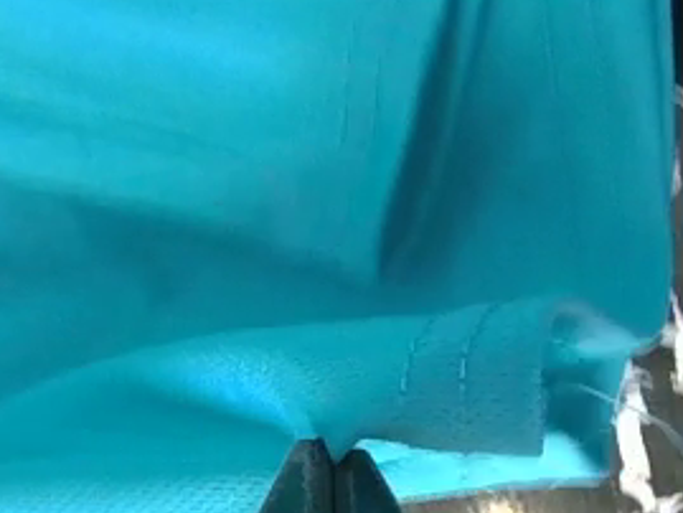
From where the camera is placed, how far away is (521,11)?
0.17 meters

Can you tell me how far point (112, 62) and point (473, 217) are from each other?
0.251ft

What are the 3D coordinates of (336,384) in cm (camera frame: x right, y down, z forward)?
(-0.1, 2.2, 16.7)

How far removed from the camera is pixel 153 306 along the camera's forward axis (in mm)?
212

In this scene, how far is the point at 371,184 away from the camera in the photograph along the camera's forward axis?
192mm

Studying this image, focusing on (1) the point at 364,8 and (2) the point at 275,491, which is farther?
(1) the point at 364,8

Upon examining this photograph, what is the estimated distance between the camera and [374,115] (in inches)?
7.38

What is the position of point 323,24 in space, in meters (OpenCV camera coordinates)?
(-0.003, -0.042, 0.185)

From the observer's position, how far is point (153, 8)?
19.2 cm

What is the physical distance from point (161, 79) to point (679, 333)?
116 millimetres

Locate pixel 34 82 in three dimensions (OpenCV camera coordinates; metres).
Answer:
(-0.062, -0.035, 0.205)

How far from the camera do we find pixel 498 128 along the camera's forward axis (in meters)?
0.18

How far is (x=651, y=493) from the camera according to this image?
225 mm

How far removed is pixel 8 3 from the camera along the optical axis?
0.20 meters

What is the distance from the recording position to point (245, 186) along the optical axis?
20.0 cm

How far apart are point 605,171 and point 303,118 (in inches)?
2.25

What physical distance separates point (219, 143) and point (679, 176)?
0.289 feet

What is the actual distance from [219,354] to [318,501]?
0.07 m
